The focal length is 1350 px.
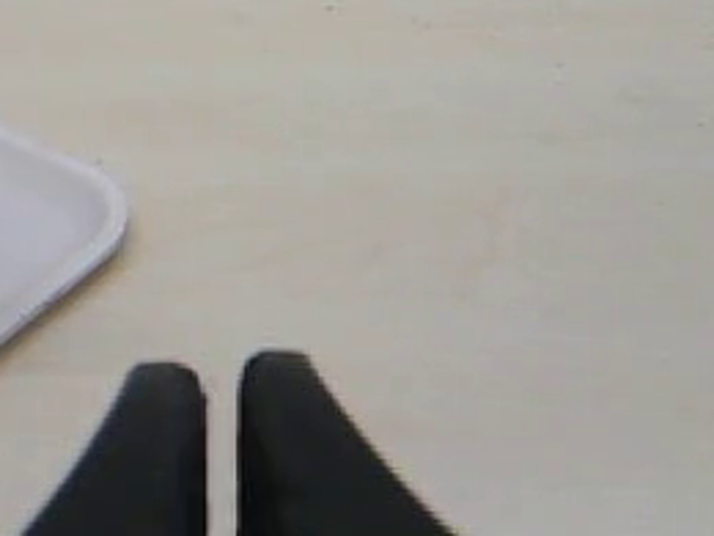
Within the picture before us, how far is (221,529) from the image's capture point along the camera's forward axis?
0.402ft

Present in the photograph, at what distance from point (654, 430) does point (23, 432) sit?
16.8 centimetres

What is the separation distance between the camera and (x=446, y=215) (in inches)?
17.57

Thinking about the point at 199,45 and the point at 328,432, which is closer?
the point at 328,432

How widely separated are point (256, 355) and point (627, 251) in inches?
5.16

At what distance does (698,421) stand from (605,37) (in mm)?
206

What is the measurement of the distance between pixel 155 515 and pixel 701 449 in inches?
12.18

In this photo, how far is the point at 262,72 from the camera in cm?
50.5

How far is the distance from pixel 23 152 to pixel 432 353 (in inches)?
6.00

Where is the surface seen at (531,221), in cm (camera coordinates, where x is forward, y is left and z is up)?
(44.8, -5.5, 1.5)

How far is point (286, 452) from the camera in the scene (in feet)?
0.322

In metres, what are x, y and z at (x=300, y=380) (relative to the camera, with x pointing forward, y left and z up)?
(0.113, 0.005, -0.009)

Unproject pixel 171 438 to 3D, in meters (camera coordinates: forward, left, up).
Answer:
(0.100, 0.014, -0.012)

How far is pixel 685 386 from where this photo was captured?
0.396m

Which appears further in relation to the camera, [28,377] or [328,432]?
[28,377]

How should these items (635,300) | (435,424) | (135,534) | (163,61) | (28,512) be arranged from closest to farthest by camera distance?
(135,534)
(28,512)
(435,424)
(635,300)
(163,61)

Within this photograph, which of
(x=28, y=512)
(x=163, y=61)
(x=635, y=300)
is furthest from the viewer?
(x=163, y=61)

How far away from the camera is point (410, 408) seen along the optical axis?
37.8cm

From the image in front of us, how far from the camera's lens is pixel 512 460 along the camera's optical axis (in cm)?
36.8

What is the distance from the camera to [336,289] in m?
0.413

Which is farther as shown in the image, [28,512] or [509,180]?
[509,180]

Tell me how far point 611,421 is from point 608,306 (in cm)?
4.8

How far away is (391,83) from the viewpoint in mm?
505
